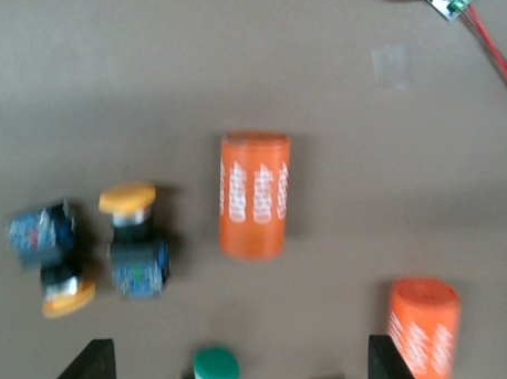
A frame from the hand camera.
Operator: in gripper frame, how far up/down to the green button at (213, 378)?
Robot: down 10.1 cm
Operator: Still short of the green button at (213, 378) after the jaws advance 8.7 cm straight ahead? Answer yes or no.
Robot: yes
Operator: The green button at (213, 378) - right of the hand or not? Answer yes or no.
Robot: no
